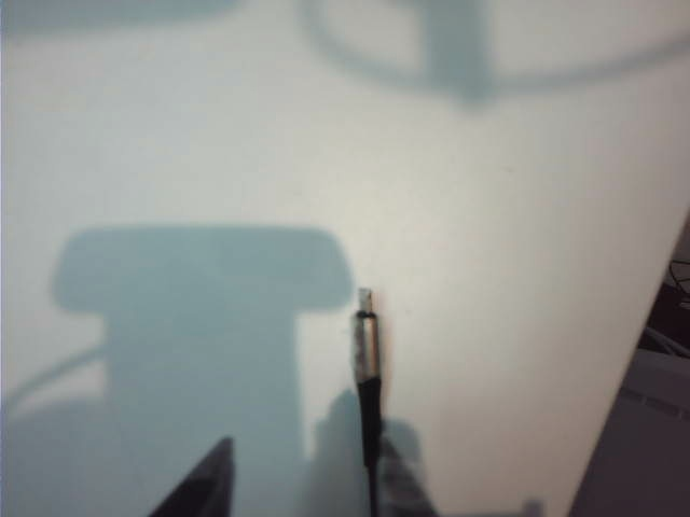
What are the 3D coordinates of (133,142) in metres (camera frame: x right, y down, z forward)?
(-0.065, -0.034, 0.144)

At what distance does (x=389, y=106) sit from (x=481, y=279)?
2.34 inches

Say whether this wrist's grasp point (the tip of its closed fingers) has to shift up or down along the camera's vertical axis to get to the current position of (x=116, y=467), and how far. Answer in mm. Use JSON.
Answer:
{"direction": "down", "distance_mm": 23}

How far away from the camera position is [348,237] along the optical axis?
14.8 centimetres

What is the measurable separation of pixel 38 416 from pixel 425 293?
0.392 ft

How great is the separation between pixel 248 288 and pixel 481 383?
0.08m

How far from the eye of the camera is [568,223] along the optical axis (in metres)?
0.15

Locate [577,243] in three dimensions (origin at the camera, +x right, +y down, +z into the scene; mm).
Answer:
(69, -5, 151)

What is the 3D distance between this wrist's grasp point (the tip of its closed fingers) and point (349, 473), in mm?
61

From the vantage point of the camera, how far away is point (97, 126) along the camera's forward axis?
14.3 centimetres

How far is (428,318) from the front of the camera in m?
0.15

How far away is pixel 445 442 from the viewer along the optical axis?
0.15 meters

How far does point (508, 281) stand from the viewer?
5.90 inches

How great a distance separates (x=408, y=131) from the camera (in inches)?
5.82

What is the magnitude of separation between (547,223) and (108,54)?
0.14 metres

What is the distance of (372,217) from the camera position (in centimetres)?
14.8

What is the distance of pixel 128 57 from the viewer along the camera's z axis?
0.14m

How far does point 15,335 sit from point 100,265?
1.25 inches

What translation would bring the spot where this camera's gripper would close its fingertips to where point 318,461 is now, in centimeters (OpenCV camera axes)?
(-0.1, 2.3, 5.3)

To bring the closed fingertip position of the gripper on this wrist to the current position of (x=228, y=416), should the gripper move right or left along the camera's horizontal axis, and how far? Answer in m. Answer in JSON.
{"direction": "left", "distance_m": 0.028}

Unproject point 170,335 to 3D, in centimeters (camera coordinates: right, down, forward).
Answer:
(-5.4, 2.2, 14.5)

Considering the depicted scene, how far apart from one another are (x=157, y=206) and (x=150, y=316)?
0.03m
